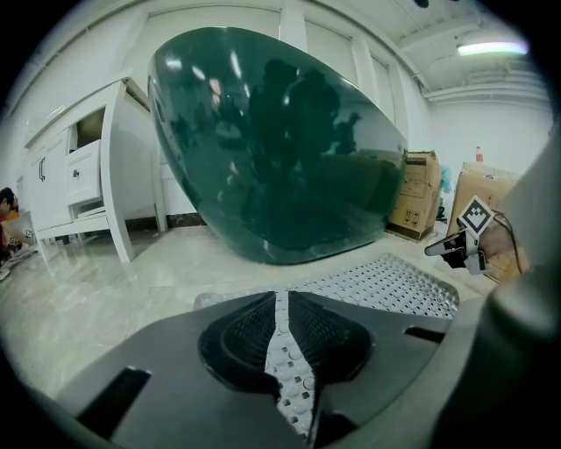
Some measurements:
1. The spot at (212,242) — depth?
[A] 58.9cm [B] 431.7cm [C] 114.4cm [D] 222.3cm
[A]
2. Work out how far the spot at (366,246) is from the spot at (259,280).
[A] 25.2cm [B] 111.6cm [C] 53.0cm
[C]
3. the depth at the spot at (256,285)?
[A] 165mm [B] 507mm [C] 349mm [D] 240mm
[C]
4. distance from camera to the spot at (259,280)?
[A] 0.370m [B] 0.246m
[A]
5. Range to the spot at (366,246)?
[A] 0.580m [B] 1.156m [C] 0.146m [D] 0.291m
[A]
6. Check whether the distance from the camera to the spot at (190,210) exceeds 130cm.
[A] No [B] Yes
[A]
